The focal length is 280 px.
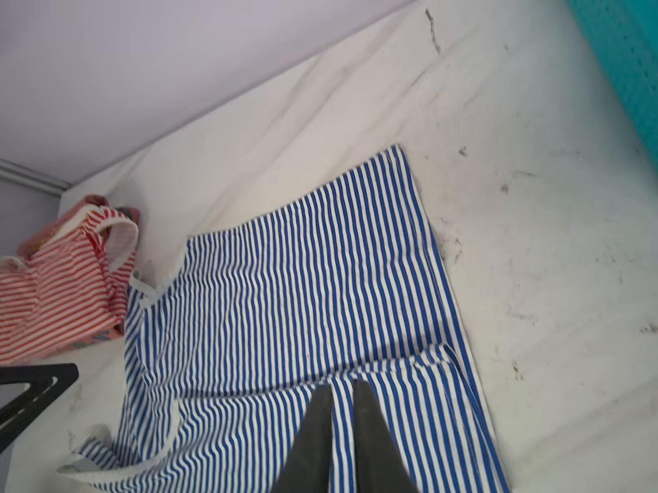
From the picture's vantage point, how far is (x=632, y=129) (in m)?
0.226

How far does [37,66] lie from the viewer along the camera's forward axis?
426 millimetres

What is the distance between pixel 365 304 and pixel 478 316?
0.109 metres

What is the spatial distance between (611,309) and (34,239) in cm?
84.4

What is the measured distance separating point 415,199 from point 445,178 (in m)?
0.037

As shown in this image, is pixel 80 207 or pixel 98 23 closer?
pixel 98 23

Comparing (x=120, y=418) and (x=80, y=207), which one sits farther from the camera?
(x=80, y=207)

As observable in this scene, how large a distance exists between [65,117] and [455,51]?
0.654 metres

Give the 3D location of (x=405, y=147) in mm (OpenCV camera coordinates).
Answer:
(89, -108, 316)

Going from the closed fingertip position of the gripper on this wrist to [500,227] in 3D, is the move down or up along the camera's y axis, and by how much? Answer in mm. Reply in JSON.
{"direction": "up", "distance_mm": 65}

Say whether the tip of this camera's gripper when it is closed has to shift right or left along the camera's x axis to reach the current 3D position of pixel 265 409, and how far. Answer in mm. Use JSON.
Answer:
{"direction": "left", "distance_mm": 74}

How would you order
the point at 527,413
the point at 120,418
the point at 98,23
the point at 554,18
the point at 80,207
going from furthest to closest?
the point at 80,207, the point at 120,418, the point at 98,23, the point at 554,18, the point at 527,413

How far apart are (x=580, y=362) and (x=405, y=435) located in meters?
0.156

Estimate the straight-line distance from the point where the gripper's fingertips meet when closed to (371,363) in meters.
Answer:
0.187

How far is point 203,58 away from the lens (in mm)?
434

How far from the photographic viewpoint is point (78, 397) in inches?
18.91

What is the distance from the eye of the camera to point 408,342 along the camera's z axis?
0.272 m

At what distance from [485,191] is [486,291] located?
0.093 m

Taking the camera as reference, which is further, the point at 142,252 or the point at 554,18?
the point at 142,252

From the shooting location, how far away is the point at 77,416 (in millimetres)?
470

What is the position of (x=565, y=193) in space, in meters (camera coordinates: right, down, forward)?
(0.213, -0.045, 0.239)

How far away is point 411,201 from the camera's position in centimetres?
29.8

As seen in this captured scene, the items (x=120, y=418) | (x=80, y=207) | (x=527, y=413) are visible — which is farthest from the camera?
(x=80, y=207)

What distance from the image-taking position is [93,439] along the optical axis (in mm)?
419

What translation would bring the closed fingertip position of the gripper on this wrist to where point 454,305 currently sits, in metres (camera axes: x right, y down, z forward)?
(0.117, 0.004, 0.165)

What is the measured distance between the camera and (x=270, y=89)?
0.435 m

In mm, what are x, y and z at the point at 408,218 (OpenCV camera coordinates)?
(87, -29, 296)
